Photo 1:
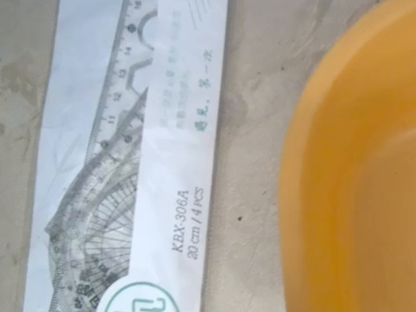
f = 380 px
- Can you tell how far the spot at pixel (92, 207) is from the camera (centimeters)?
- Measured from the camera, the spot at pixel (92, 207) is 17.4 cm away.
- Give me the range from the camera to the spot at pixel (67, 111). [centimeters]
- The spot at pixel (67, 111) sits 18.9 cm from the camera.
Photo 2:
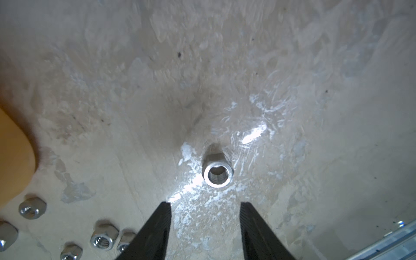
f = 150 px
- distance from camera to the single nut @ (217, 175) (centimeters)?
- The single nut @ (217, 175) has a depth from the camera of 13.1 cm.
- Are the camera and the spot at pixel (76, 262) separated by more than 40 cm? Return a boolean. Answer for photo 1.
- False
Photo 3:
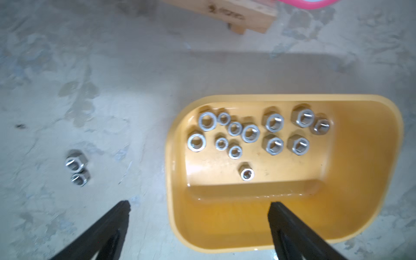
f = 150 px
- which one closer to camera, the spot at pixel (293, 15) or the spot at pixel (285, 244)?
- Of the two, the spot at pixel (293, 15) and the spot at pixel (285, 244), the one nearest the camera is the spot at pixel (285, 244).
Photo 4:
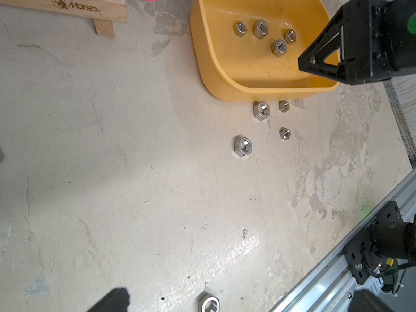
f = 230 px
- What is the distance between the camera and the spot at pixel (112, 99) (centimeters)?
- From the lens, the spot at pixel (112, 99) is about 28.9 cm away.
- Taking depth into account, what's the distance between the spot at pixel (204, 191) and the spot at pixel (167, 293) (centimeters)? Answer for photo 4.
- The Euclidean distance from the spot at pixel (204, 191) to the spot at pixel (167, 293) measures 11.8 cm.
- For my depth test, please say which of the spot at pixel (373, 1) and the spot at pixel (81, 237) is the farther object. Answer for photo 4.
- Of the spot at pixel (373, 1) and the spot at pixel (81, 237), the one farther from the camera is the spot at pixel (81, 237).
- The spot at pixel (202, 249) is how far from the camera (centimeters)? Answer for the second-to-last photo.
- The picture puts the spot at pixel (202, 249) at a depth of 17.7 cm.
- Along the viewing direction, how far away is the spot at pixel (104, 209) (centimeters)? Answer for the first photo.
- Judging by eye, the spot at pixel (104, 209) is 17.2 cm from the camera.
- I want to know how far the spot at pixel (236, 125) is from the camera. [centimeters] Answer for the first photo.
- The distance from the camera to the spot at pixel (236, 125) is 16.9 cm.
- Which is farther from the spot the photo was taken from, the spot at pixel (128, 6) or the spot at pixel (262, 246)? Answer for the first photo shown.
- For the spot at pixel (128, 6) versus the spot at pixel (262, 246), the deeper object is the spot at pixel (128, 6).
